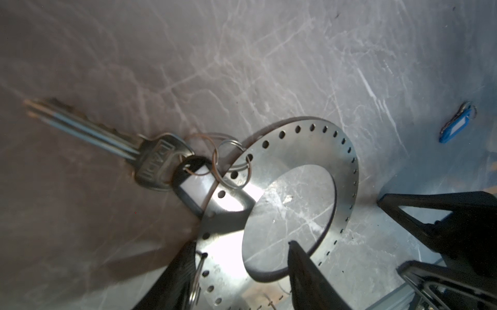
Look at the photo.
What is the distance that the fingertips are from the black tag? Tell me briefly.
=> The distance from the fingertips to the black tag is 4.3 cm.
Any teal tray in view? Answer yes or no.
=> no
